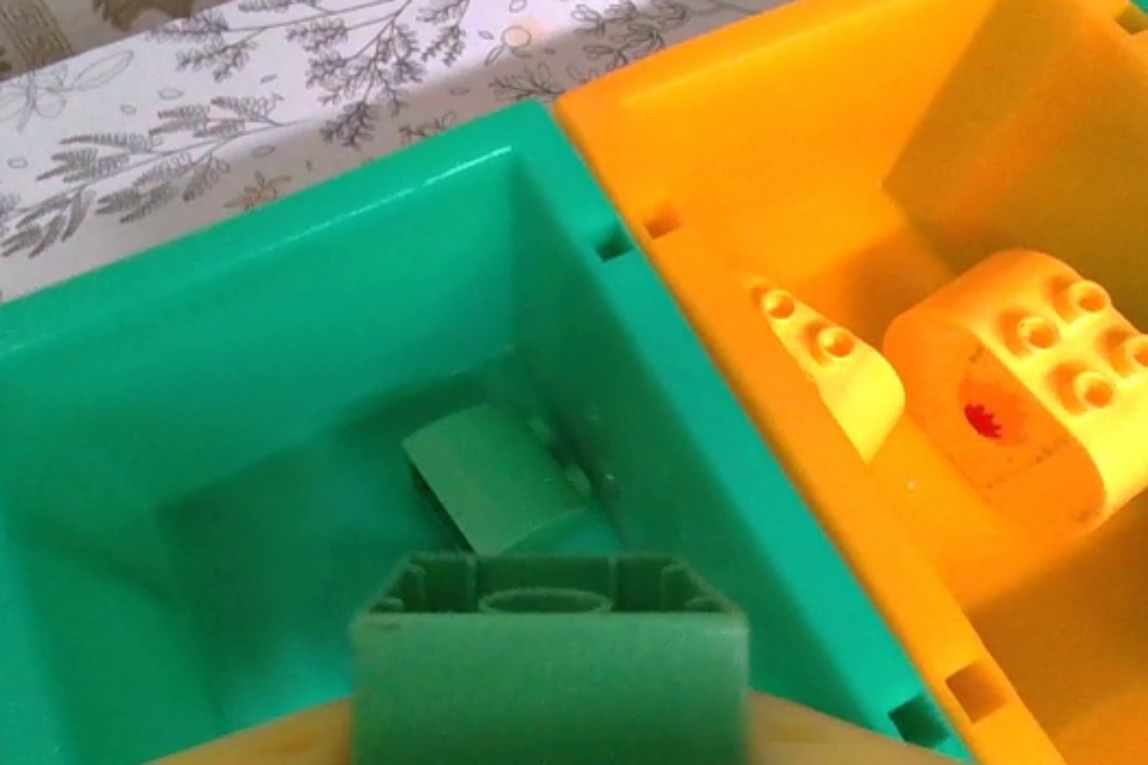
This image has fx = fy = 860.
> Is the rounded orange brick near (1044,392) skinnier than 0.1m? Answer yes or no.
Yes.
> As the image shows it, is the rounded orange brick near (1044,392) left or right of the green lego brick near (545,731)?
Right.
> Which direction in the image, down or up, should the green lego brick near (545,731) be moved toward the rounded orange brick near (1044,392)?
Up.
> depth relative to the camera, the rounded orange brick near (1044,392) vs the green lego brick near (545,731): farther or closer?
Farther.
